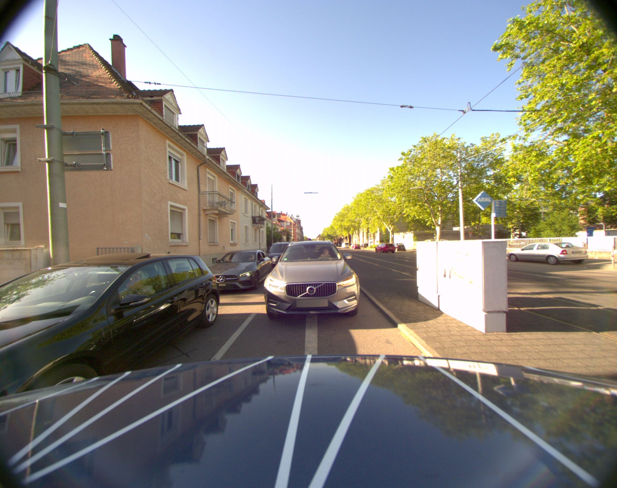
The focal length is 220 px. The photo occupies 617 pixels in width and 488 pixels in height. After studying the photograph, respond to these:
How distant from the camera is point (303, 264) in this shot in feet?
21.1

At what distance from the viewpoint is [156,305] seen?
9.55 ft

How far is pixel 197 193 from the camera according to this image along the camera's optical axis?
1398 cm

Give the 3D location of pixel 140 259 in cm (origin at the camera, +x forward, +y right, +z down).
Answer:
(924, -720, 56)

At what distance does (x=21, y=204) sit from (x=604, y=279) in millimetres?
23824

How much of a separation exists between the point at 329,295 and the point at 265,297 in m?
1.19

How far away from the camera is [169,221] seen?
11.4m

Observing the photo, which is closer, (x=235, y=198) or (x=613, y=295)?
(x=613, y=295)

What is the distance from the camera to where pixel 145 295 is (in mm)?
3102

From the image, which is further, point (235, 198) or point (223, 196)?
point (235, 198)

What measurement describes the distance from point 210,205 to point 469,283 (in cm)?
1647

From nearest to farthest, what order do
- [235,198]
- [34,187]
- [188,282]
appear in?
[188,282], [34,187], [235,198]

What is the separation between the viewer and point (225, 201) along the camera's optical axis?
1586 cm

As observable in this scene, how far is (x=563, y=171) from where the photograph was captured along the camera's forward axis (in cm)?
1379

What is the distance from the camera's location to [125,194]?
9.19 meters

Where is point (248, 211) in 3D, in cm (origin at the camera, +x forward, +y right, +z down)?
(2511, -708, -401)

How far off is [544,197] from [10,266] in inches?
2309

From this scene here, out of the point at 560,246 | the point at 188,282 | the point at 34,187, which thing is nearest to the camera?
the point at 188,282

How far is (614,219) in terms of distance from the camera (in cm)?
3952

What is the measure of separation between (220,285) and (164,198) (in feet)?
22.5

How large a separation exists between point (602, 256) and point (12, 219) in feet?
108

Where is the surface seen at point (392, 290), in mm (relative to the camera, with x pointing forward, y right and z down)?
(7038, 2692, 1426)
